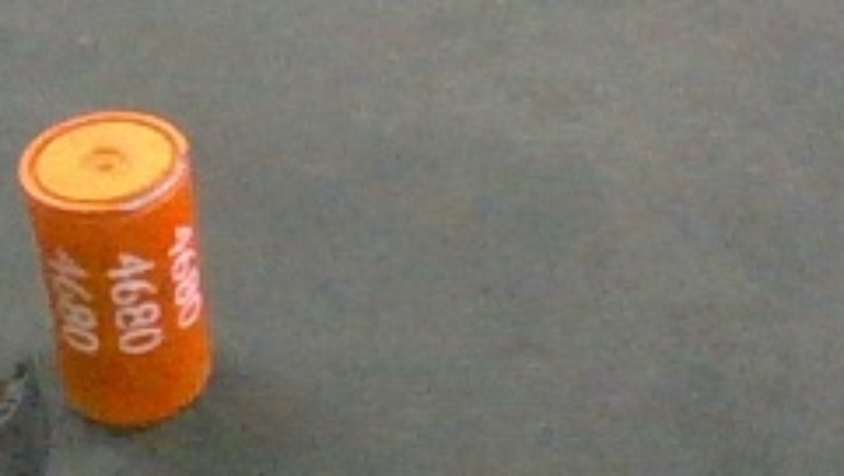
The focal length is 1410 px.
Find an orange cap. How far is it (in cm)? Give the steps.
Position in the image: (117, 271)
Endpoints: (93, 112), (158, 420)
Size in pixels = √((158 - 93)² + (420 - 112)²) = 315 px
Real size ≈ 9.0 cm
Distance = focal length × real size / size in pixels = 1410 × 9.0 / 315 = 40.3 cm
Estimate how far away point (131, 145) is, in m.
0.384
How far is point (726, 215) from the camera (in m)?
0.504
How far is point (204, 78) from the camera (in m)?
0.580
